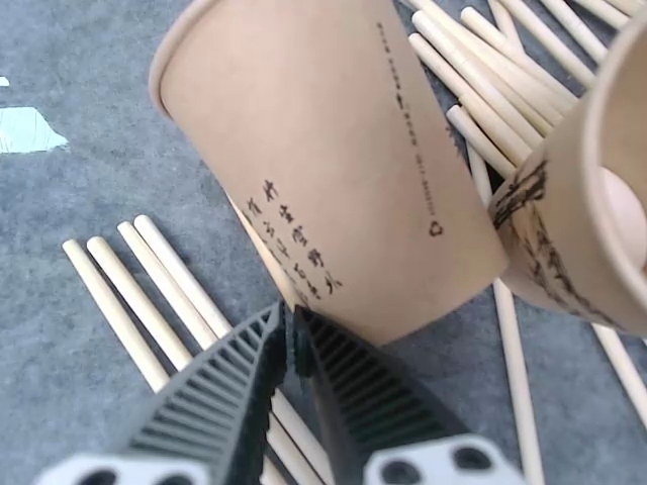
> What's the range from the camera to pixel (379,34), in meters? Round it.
It's 0.11 meters away.
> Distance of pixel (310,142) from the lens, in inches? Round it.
Its depth is about 4 inches.
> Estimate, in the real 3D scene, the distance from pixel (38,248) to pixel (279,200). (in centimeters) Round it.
I get 9 centimeters.
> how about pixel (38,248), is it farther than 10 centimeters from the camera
Yes.
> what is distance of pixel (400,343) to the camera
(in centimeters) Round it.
Somewhere near 15 centimeters.
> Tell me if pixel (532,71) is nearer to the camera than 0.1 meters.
No.
